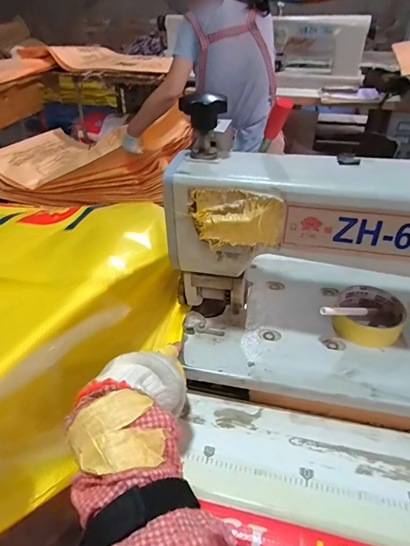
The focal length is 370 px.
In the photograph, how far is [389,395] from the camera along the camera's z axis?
0.381 metres

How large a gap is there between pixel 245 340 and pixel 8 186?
1.764 metres

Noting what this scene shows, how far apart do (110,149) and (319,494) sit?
5.092 ft

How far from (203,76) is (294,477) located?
130.1cm

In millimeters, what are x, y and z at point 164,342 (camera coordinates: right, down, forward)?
(-48, 82, 434)

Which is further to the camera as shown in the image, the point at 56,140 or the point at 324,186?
the point at 56,140

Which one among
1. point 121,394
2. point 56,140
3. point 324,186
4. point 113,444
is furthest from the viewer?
point 56,140

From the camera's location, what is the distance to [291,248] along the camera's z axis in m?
0.366

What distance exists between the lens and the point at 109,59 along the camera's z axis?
2.243m

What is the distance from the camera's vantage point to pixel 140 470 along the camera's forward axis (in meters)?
0.231

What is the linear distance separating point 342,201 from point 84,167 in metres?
1.564

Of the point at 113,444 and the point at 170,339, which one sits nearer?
the point at 113,444

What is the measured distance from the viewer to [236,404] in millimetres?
433

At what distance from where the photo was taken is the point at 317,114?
1963 mm

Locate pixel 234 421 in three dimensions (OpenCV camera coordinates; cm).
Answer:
(3.4, 16.8, 41.7)

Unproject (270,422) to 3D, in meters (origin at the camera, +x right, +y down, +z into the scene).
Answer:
(0.074, 0.168, 0.415)

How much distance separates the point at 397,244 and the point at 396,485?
23.6 centimetres

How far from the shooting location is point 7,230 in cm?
50.4

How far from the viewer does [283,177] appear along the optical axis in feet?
1.123

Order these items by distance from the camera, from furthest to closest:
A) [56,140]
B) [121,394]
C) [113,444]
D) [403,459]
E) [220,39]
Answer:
[56,140] > [220,39] > [403,459] > [121,394] > [113,444]

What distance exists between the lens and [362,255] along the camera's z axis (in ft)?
1.158

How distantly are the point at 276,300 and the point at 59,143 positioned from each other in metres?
1.964
